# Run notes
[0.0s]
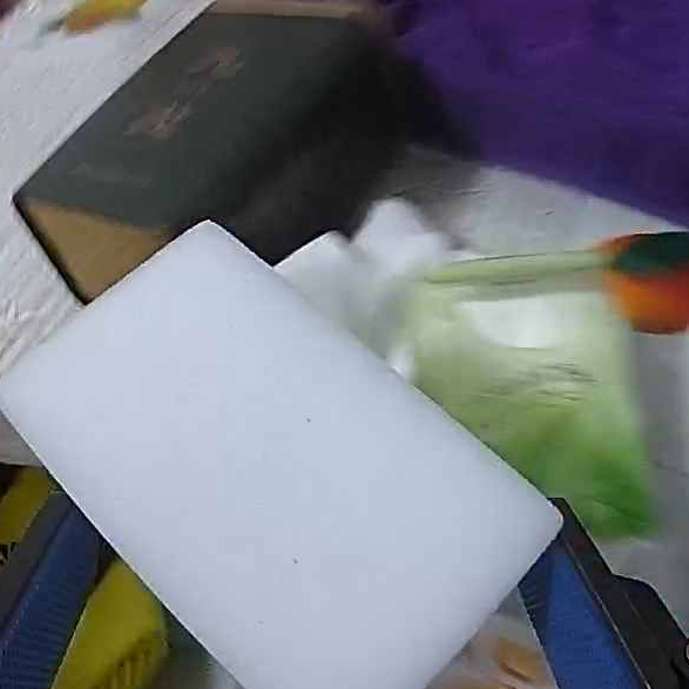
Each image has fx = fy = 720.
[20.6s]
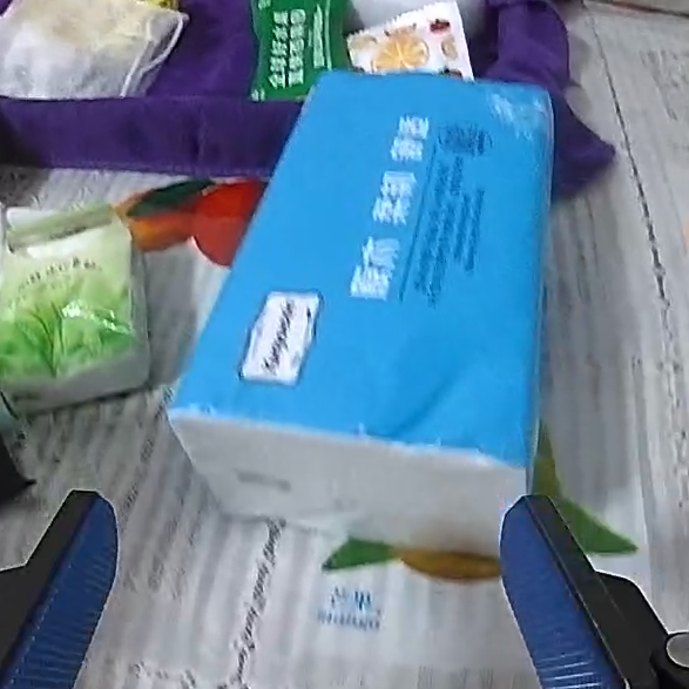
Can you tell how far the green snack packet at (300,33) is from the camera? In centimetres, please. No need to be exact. 35 cm
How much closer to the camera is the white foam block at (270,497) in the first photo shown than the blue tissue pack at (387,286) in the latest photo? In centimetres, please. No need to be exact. 8 cm
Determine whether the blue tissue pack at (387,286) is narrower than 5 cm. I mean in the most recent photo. no
